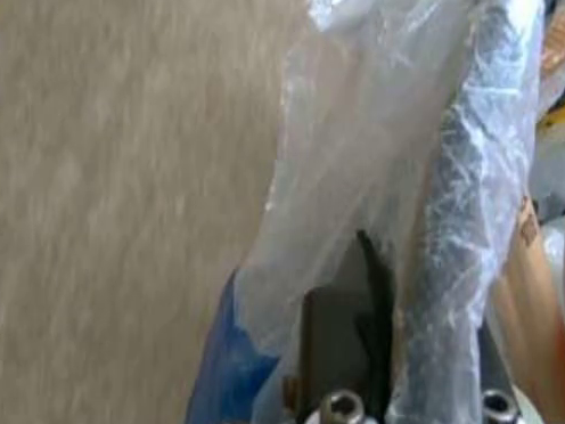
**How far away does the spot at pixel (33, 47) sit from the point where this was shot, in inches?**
~18.1 in

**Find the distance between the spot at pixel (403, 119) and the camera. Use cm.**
~12.2 cm

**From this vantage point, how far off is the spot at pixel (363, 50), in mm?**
~135 mm

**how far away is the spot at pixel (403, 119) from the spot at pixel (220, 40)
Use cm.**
~39.4 cm

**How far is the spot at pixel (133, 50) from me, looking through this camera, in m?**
~0.475 m

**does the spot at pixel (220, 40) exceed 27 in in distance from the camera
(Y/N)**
N

